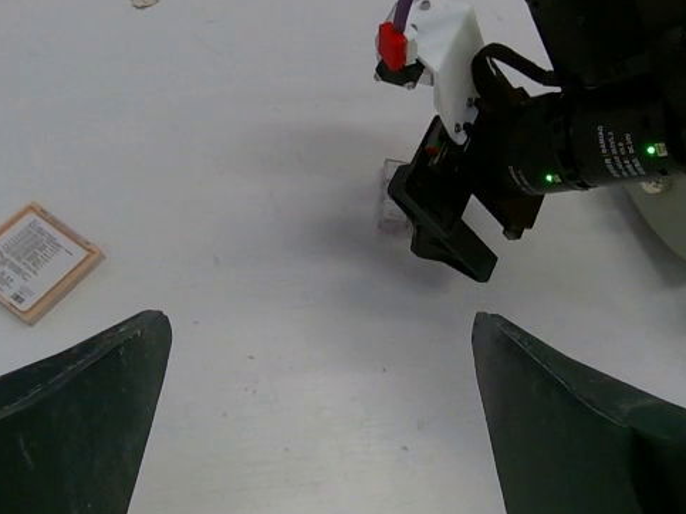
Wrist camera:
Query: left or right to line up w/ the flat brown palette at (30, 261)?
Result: left
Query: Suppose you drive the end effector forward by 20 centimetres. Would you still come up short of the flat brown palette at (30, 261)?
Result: no
